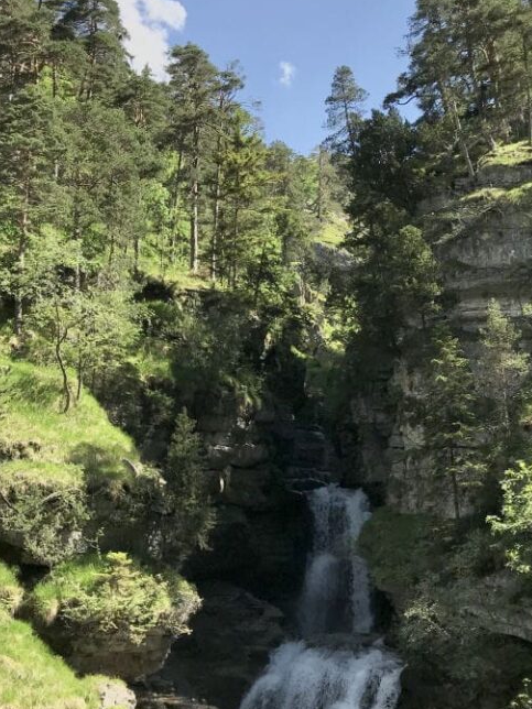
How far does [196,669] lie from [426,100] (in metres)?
37.9

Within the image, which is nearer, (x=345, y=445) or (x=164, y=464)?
(x=164, y=464)

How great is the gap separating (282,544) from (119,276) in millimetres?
16916

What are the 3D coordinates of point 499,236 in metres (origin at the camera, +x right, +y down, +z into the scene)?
(11.73, -5.94, 31.99)

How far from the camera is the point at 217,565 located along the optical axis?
3449 centimetres

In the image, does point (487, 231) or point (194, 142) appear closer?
point (487, 231)

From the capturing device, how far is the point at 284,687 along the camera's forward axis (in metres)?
26.7

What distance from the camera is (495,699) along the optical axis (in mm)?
21477

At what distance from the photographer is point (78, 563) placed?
2385cm

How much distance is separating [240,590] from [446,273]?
19836mm

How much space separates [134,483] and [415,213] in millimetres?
22726

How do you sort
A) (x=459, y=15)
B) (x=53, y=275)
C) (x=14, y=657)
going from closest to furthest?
(x=14, y=657), (x=53, y=275), (x=459, y=15)

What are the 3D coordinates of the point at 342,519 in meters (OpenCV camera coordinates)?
(4.34, 9.35, 36.41)

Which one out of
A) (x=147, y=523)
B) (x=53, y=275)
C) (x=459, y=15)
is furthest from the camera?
(x=459, y=15)

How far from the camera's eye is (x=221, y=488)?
3341cm

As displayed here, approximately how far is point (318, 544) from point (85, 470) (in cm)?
1558

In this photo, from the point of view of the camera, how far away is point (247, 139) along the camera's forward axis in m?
43.5

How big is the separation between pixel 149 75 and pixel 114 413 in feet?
140

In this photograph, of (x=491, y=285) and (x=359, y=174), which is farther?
(x=359, y=174)

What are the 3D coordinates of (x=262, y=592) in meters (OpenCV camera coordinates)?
(-0.14, 13.16, 35.66)

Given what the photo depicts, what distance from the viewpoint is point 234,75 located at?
151 feet

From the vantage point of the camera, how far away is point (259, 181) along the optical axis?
139 ft

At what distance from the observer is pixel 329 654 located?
27163 mm
